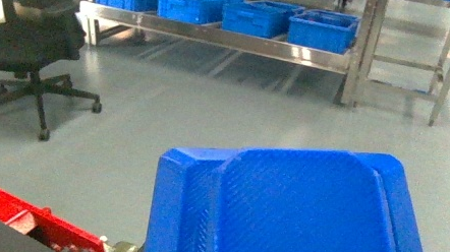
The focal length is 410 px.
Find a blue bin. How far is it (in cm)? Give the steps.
Pixel: (320, 29)
Endpoints: (290, 23), (354, 36)
Apparent size = √((354 - 290)² + (36 - 23)²) = 65 px
Real size ≈ 38.8 cm
Depth = focal length × real size / apparent size = 410 × 38.8 / 65 = 244.7 cm
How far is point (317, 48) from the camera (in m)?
2.453
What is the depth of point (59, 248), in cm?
47.1
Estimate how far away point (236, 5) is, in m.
2.588
